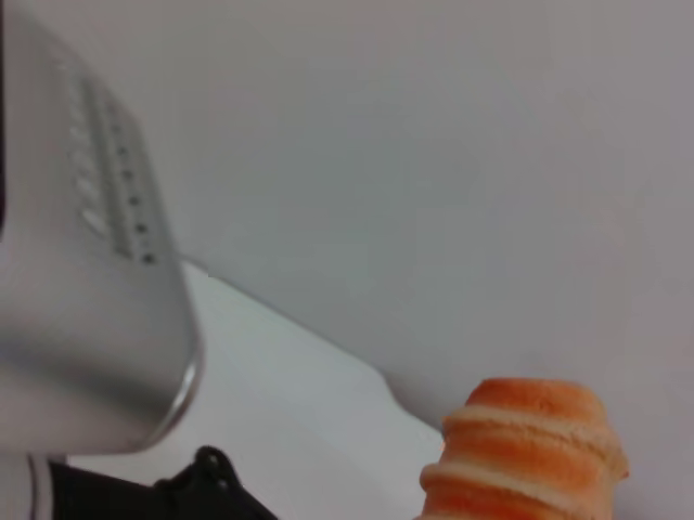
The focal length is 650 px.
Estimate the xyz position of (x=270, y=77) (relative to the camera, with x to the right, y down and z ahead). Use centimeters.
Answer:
(-6.3, -13.9, 49.7)

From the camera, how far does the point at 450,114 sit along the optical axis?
409 mm

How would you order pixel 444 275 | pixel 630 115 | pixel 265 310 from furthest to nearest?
pixel 265 310, pixel 444 275, pixel 630 115

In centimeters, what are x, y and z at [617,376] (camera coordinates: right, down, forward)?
(16.2, 7.1, 40.9)

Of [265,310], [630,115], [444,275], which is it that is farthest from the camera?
[265,310]

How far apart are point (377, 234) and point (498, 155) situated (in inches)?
5.02

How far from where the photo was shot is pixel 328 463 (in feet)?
1.556

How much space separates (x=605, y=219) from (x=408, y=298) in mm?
174

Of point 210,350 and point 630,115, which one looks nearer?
point 630,115

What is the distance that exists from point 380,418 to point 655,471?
0.637 ft

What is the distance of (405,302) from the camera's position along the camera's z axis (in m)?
0.509

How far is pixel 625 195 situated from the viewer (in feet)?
1.173

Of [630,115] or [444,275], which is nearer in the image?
[630,115]

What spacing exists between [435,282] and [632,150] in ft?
0.573

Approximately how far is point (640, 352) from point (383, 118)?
21.9 cm

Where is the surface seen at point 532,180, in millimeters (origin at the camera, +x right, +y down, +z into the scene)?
(106, -48, 390)

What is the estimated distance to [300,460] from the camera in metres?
0.474

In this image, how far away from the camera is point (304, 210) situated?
540 millimetres

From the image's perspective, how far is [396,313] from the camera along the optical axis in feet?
1.709

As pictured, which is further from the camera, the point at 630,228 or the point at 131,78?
the point at 131,78

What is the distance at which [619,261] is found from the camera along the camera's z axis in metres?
0.375

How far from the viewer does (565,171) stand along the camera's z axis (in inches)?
14.75

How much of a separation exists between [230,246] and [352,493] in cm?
27.8
